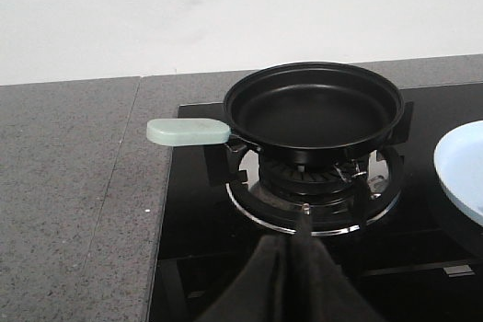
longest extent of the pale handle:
62 millimetres
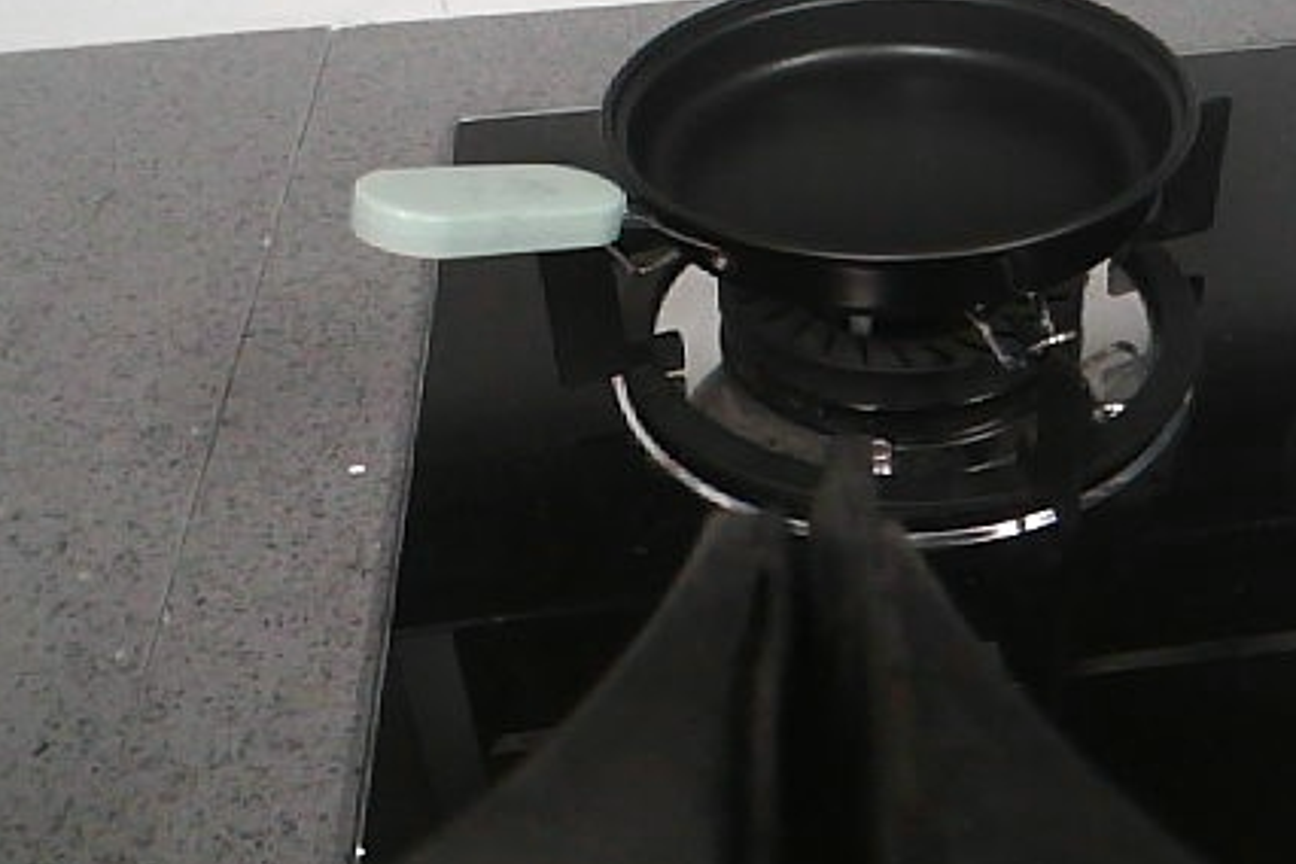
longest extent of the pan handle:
61 millimetres
